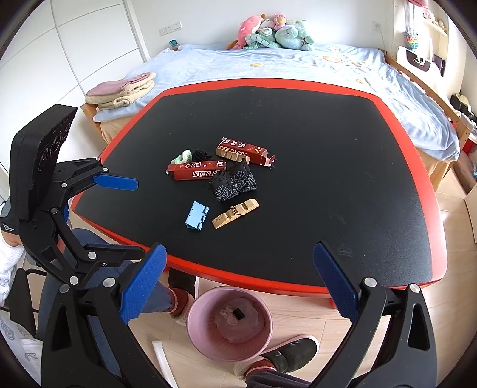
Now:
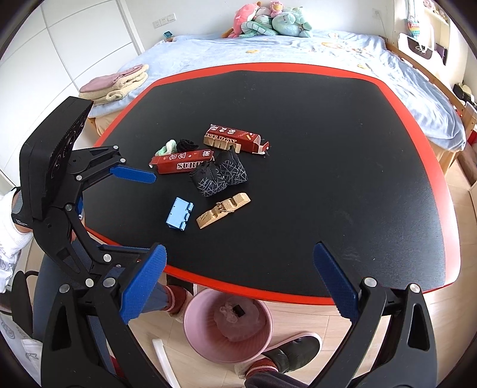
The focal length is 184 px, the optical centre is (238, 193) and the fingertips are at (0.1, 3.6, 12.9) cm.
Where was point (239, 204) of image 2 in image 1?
[250, 208]
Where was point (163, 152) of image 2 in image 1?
[179, 161]
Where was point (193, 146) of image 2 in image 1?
[207, 156]
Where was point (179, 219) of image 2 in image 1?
[197, 220]
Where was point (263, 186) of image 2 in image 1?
[270, 194]
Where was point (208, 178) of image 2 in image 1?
[224, 185]
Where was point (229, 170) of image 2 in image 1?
[242, 179]
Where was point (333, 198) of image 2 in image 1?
[329, 204]
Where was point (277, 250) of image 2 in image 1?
[282, 247]
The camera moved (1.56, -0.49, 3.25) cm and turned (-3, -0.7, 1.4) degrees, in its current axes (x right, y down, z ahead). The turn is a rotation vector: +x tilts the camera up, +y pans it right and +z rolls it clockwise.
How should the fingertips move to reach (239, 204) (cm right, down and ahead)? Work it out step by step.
Same point in image 1: (250, 208)
Lens distortion: small
With the camera's turn undone = (250, 208) rotated by (3, 0.7, -1.4) degrees = (252, 198)
Shift in x = 252 - 239 = 13 px
Pixels from centre = 252 - 238 = 14 px
Depth = (focal length × move right - pixels from centre × move ahead) / shift = (184 × 1.56 - 14 × 3.25) / 13 = (287.04 - 45.5) / 13 = 241.54 / 13 = 18.6 cm
Right of the camera = (x - centre x) × depth / focal length = (239 - 238) × 18.6 / 184 = 0.1 cm
Down from the camera = (y - centre y) × depth / focal length = (204 - 193) × 18.6 / 184 = 1.1 cm
Offset = (right, down, depth) - fingertips = (0.1, 1.1, 18.6) - (0.1, 3.6, 12.9) = (0.0, -2.5, 5.7) cm
Between the fingers? no
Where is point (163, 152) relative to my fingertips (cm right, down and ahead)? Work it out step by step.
Same point in image 1: (179, 161)
Lens distortion: too large to triangulate
Depth ≈ 24.3 cm
Right of the camera ≈ -10.7 cm
Down from the camera ≈ -5.8 cm
Offset = (right, down, depth) - fingertips = (-10.7, -5.8, 24.3) - (0.1, 3.6, 12.9) = (-10.8, -9.4, 11.4) cm
Between the fingers? no
